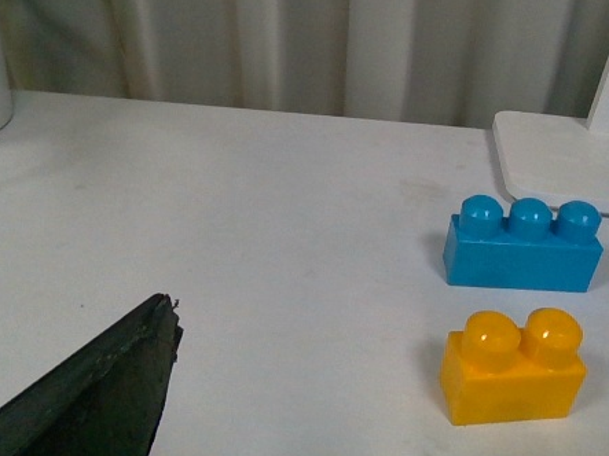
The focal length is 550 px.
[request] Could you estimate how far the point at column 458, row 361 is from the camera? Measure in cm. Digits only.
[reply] 26.7
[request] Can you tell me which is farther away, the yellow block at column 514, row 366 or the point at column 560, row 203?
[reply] point at column 560, row 203
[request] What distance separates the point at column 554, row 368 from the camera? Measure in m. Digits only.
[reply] 0.261
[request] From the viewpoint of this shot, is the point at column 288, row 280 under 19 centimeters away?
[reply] no
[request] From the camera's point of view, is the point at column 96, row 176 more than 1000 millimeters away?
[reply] no
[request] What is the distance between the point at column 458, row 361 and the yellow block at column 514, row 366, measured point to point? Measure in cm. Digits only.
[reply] 2.7
